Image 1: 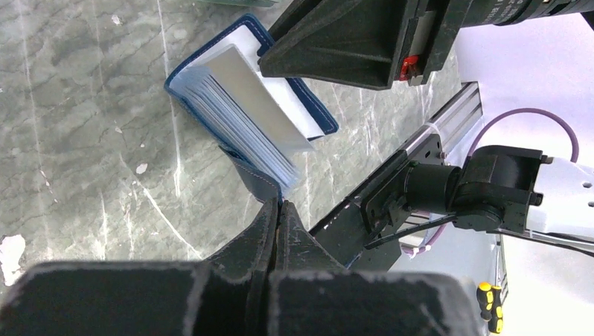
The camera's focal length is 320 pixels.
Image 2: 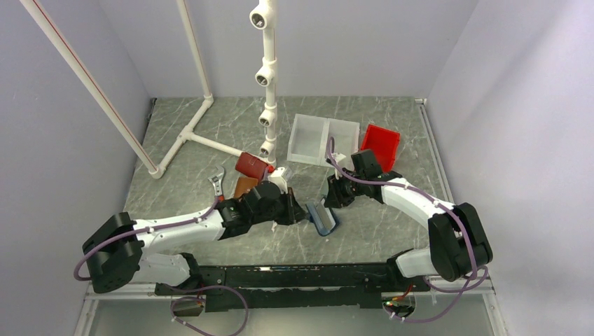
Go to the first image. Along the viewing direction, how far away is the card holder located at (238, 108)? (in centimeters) 18.5 centimetres.
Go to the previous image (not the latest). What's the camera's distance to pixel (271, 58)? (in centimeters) 17.7 centimetres.
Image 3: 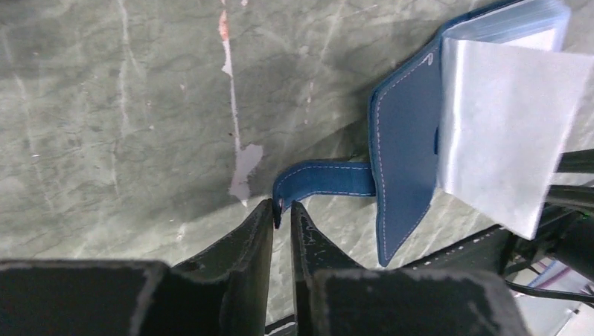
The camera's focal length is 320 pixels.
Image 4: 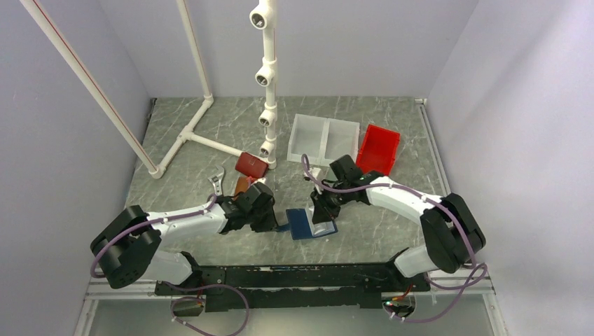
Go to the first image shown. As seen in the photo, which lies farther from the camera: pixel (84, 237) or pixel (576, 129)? Pixel (576, 129).
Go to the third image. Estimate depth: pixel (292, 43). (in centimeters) 13.4 centimetres.
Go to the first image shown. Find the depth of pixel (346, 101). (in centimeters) 35.0 centimetres.
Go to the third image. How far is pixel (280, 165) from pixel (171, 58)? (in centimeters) 6.9 centimetres.
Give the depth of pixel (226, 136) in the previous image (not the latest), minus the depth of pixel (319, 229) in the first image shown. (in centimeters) -19.7 centimetres.
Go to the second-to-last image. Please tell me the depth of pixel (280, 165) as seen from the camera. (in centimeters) 16.0 centimetres.
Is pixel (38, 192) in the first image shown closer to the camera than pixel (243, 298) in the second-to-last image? No.
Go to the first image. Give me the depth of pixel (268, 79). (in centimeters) 18.7 centimetres.
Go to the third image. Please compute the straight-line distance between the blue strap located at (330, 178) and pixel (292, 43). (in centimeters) 6.7 centimetres.
